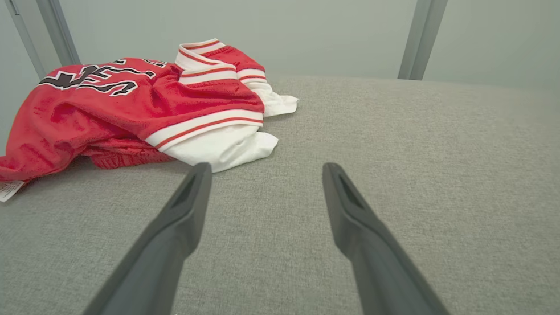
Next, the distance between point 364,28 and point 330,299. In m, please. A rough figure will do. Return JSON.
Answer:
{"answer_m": 0.69}
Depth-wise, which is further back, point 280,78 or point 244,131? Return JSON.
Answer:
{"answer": "point 280,78"}
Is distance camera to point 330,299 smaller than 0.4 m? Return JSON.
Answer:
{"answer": true}
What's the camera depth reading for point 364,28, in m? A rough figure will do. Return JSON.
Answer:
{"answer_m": 0.71}
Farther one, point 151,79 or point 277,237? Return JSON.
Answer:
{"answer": "point 151,79"}
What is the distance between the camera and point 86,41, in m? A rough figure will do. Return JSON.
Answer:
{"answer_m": 0.79}
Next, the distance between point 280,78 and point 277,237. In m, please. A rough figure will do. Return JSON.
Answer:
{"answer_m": 0.31}
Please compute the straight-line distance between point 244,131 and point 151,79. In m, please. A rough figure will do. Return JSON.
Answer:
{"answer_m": 0.12}
